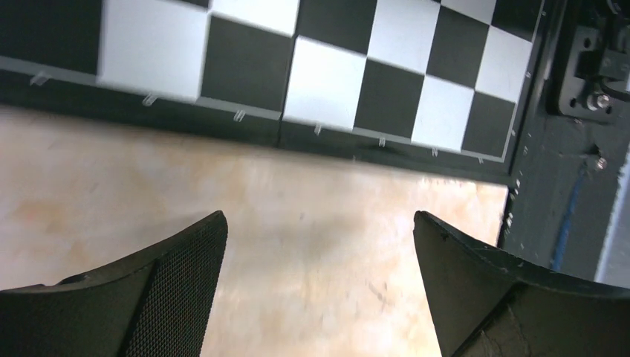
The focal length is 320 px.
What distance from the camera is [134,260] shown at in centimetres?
8.9

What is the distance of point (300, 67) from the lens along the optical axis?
144 mm

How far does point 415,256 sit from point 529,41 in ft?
0.485

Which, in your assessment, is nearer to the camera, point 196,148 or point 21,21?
point 21,21

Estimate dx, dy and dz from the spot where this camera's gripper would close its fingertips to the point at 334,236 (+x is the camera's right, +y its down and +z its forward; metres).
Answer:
(0.009, 0.015, 0.041)

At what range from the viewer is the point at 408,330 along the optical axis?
226 mm

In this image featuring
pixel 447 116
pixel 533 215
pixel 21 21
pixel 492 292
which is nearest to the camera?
pixel 492 292

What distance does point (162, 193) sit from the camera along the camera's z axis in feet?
0.501

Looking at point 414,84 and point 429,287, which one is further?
point 414,84

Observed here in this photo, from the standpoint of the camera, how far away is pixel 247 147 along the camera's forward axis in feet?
0.533

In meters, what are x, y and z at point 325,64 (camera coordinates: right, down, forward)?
(0.003, -0.052, 0.147)

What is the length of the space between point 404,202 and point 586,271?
206 mm

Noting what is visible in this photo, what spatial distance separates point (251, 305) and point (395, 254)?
0.095 metres

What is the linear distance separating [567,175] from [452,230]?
0.196 metres

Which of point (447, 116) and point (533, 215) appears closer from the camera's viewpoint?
point (447, 116)

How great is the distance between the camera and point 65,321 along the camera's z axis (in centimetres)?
5.5

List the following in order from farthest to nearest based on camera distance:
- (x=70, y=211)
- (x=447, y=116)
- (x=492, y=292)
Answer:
(x=447, y=116) → (x=70, y=211) → (x=492, y=292)

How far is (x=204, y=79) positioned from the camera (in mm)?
132

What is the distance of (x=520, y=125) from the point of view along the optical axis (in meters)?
0.197

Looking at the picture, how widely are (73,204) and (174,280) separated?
8.2 centimetres

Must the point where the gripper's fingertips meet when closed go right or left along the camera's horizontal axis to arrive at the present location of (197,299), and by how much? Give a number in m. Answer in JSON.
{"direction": "left", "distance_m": 0.043}

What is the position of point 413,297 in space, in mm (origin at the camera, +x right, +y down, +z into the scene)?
(64, 82, 221)

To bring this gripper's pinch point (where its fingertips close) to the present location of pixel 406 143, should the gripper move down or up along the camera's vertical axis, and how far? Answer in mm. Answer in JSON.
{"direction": "up", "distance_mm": 38}

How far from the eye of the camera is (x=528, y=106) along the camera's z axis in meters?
0.197

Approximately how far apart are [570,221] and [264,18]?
0.278 metres

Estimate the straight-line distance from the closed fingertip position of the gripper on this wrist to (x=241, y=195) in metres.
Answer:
0.045

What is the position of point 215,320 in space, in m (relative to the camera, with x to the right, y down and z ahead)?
(-0.057, 0.077, 0.175)
